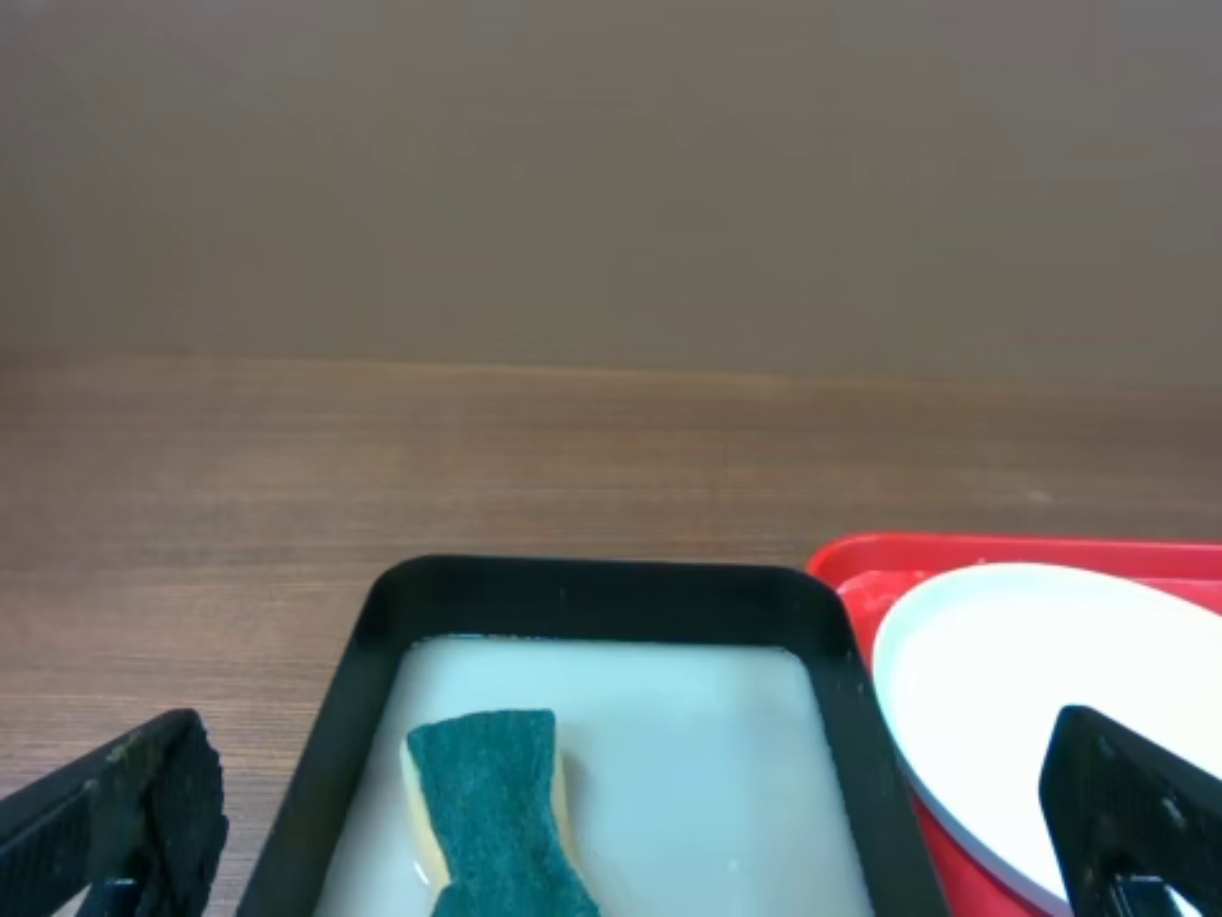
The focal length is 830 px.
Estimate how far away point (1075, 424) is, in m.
0.57
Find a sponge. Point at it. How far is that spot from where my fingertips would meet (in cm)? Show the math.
Where the fingertips would meet: at (624, 752), depth ≈ 9.5 cm
Sponge: at (482, 760), depth ≈ 26.5 cm
Forward = object depth - fingertip depth = 26.5 - 9.5 = 17.0 cm
Right of the fingertips ≈ -4.7 cm
Down from the fingertips ≈ 6.3 cm
Straight-line distance = √(forward² + right² + down²) = √(17.0² + (-4.7)² + 6.3²) = 18.7 cm
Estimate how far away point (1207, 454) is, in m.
0.54
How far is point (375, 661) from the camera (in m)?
0.32
